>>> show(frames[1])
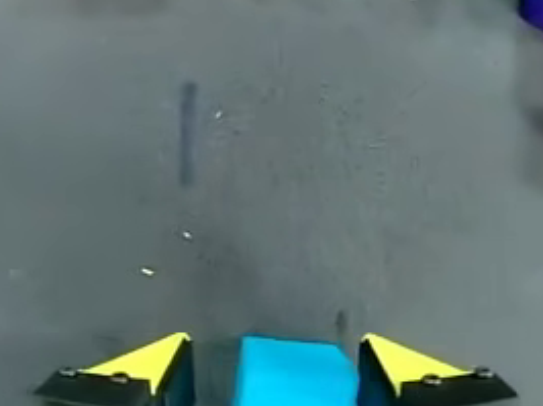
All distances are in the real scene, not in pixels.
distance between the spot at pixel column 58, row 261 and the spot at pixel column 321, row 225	8.4 cm
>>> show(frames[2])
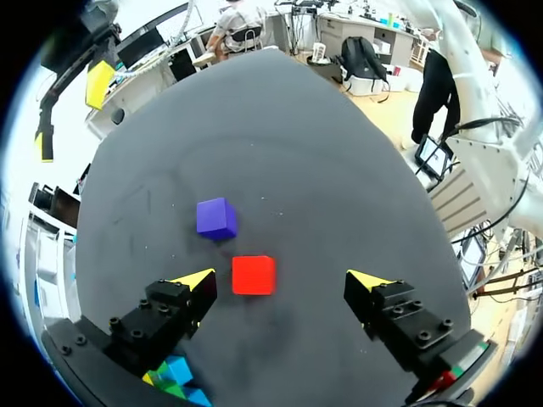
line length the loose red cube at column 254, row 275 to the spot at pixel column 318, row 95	27.9 cm
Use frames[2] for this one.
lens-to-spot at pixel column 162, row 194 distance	21.1 cm
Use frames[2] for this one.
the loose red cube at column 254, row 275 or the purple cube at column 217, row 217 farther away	The purple cube
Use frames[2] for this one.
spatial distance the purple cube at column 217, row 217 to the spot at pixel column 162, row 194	12.4 cm
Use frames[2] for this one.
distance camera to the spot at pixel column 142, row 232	19.3 cm
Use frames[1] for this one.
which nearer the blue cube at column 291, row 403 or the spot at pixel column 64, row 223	The blue cube at column 291, row 403
